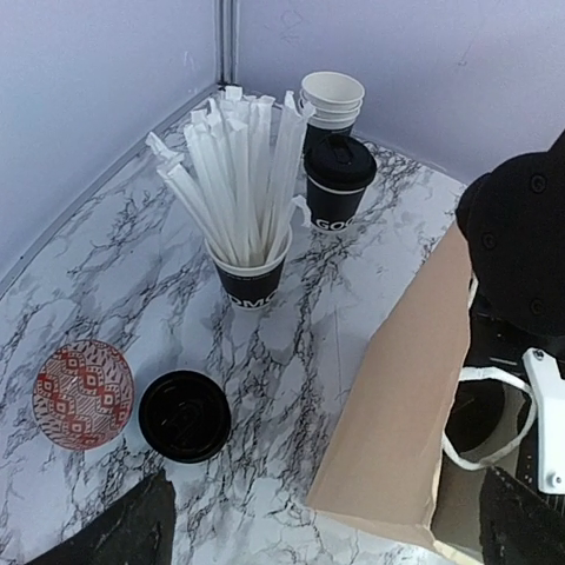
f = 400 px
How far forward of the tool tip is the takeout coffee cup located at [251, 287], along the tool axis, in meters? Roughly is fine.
0.31 meters
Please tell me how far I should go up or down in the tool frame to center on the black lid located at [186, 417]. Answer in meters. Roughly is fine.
down 0.18 meters
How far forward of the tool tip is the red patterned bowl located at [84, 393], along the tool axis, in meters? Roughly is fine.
0.23 meters
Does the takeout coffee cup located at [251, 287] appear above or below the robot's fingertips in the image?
above
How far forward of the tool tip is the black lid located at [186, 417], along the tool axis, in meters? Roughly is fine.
0.22 meters
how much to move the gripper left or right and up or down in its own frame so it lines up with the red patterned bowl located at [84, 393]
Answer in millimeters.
left 268 millimeters and down 175 millimeters
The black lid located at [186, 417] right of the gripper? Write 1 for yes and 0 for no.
0
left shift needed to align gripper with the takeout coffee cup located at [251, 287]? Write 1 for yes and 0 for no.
1
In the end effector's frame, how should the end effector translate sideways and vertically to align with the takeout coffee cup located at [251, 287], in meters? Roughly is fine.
left 0.08 meters and down 0.08 meters
